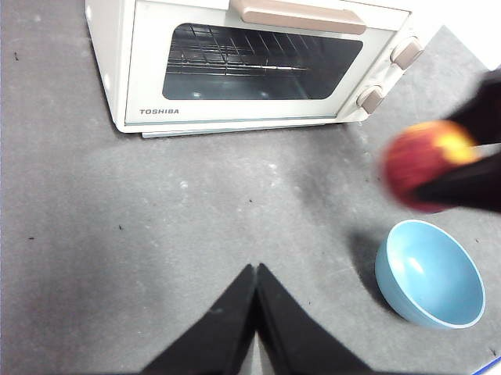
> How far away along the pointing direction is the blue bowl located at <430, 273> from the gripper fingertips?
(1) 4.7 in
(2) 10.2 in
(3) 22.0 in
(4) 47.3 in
2
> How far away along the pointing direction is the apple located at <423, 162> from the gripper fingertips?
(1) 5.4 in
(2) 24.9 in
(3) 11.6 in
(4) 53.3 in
1
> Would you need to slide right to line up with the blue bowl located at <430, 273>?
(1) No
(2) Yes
2
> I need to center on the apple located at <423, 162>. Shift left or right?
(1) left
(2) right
2
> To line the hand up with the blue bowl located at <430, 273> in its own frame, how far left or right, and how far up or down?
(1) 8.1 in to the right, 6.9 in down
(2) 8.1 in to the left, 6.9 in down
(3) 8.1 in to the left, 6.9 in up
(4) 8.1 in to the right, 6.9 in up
1
